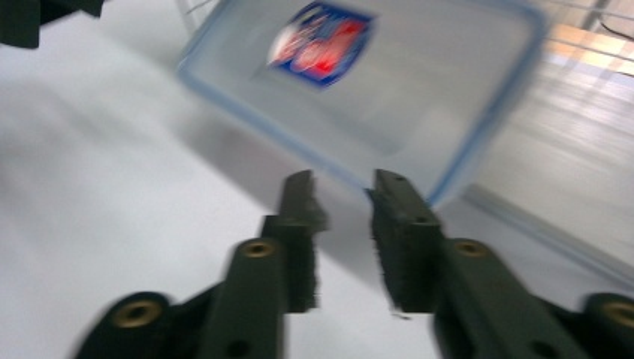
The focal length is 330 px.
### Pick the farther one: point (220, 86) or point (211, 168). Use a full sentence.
Depth comparison of point (220, 86) and point (211, 168): the farther is point (211, 168).

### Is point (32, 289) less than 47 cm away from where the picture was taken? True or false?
true

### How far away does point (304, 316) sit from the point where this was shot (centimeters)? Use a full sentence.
Along the camera's viewing axis, point (304, 316) is 17.4 cm out.

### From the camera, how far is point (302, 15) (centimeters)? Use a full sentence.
The photo places point (302, 15) at a depth of 18.8 cm.

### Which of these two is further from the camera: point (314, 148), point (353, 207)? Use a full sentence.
As for point (314, 148) and point (353, 207), the farther away is point (353, 207).

